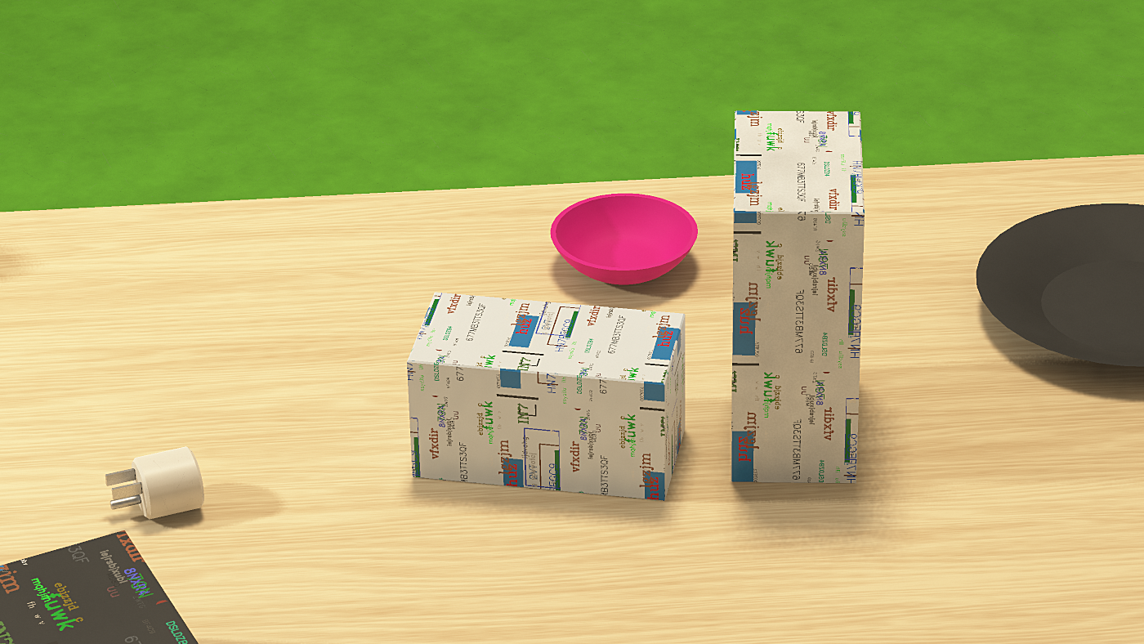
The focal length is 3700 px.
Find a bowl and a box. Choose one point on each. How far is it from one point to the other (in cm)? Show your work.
Bowl: at (623, 237), depth ≈ 205.2 cm
Box: at (547, 395), depth ≈ 182.7 cm
Difference across the image ≈ 9.3 cm
Depth difference = 205.2 - 182.7 = 22.5 cm
Straight-line distance = sqrt(difference across the image^2 + depth difference^2) = sqrt(9.3^2 + 22.5^2) = 24.3 cm
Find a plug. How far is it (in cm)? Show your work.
Position in the image: (159, 484)
Edges: (112, 495), (200, 475)
Span in the image = sqrt((200 - 112)^2 + (495 - 475)^2) = 90 px
Actual span ≈ 4.5 cm
Distance from the camera = focal length * actual span / span in the image = 3700 * 4.5 / 90 = 185.0 cm
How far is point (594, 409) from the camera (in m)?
1.826
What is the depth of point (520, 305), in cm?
187.2
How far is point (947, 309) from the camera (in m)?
1.993
